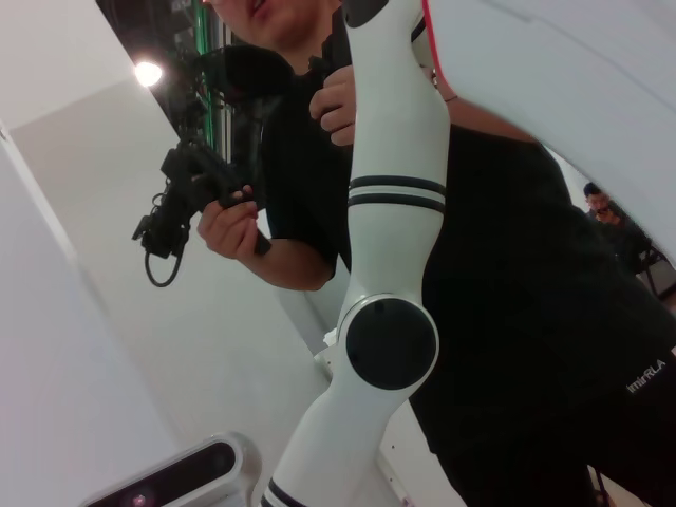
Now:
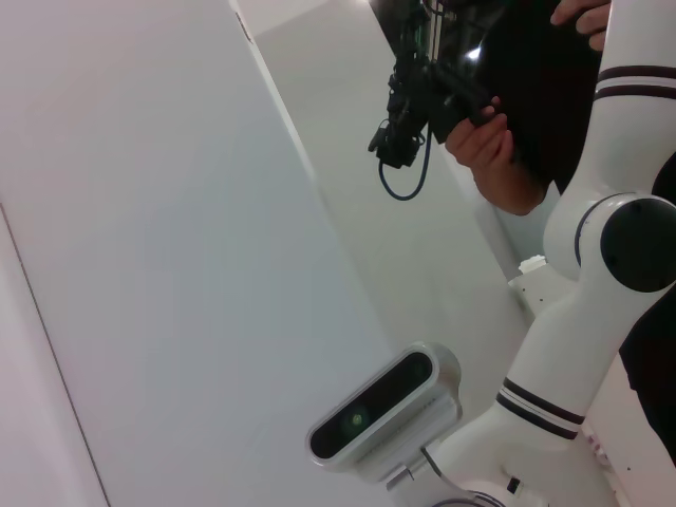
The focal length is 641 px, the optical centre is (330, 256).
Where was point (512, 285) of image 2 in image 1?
[318, 359]
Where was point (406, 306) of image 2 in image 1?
[213, 394]
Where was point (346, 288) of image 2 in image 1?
[132, 399]
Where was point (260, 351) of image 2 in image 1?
[31, 486]
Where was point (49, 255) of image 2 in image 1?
out of view
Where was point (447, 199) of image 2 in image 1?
[246, 279]
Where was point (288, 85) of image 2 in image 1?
[67, 171]
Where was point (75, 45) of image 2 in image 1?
out of view
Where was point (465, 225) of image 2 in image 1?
[266, 304]
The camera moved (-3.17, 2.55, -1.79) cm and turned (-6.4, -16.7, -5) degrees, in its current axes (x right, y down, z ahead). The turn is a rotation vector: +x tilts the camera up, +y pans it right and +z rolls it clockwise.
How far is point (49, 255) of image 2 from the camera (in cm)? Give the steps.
In image 1: out of view, so can't triangulate
Estimated depth ~ 81.9 cm
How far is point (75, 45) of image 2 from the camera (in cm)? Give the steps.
In image 1: out of view, so can't triangulate
Estimated depth ~ 84.8 cm
